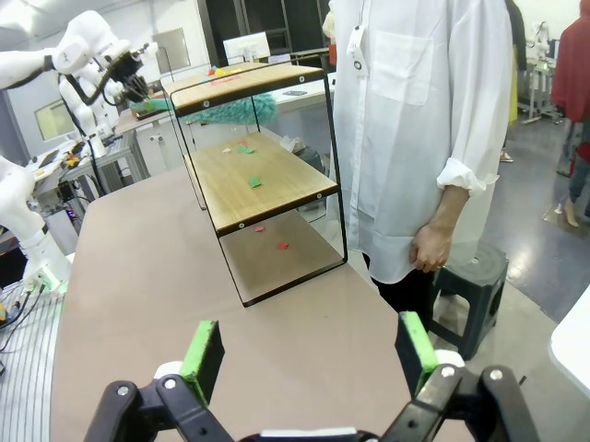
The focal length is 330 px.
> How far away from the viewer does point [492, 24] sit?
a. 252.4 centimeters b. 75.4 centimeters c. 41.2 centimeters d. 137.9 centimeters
c. 41.2 centimeters
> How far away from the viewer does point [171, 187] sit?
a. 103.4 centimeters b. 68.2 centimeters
a. 103.4 centimeters
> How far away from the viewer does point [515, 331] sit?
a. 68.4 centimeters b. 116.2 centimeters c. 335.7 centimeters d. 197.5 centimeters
b. 116.2 centimeters
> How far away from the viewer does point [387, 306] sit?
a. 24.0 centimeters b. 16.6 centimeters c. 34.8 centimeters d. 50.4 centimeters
d. 50.4 centimeters
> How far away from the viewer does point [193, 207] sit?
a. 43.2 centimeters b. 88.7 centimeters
b. 88.7 centimeters
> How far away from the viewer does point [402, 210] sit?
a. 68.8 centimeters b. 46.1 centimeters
a. 68.8 centimeters
